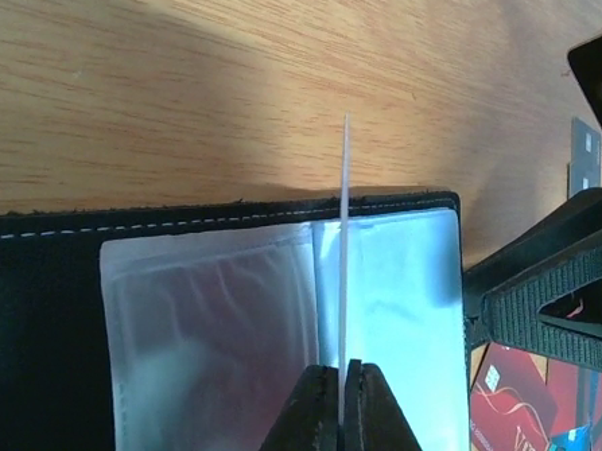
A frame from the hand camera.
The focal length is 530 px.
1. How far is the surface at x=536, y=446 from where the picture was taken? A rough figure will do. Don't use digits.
Ten inches.
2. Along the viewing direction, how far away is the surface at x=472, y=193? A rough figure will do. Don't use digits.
Eight inches.
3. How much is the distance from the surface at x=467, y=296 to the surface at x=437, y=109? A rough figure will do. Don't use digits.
Three inches.
